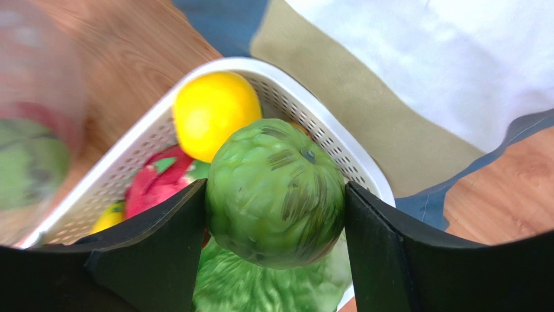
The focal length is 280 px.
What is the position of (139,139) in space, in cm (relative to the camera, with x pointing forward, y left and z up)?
(25.8, 12.4, 1.4)

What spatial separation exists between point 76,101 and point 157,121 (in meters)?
0.177

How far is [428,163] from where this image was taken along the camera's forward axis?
0.207 m

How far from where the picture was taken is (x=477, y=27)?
14.0 cm

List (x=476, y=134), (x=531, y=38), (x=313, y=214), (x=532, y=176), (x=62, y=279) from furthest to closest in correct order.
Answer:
(x=532, y=176), (x=476, y=134), (x=531, y=38), (x=313, y=214), (x=62, y=279)

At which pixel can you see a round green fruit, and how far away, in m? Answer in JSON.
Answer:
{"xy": [276, 188], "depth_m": 0.112}

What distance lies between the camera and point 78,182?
35.1 centimetres

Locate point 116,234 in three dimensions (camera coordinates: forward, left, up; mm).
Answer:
(80, 46, -23)

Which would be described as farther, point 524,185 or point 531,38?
point 524,185

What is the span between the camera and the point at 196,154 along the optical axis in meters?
0.225

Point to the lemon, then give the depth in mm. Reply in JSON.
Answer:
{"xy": [214, 114], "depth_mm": 212}

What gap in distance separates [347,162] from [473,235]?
185mm

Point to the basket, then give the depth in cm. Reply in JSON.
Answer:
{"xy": [260, 65], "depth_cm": 24.3}

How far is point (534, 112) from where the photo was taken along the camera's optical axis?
17.5 centimetres

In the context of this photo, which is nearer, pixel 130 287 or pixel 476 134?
pixel 130 287

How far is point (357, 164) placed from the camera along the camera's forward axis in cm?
24.1

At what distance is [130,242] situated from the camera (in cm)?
7.3

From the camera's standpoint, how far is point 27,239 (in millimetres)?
264

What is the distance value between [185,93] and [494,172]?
0.335 metres

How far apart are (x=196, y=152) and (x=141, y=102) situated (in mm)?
170
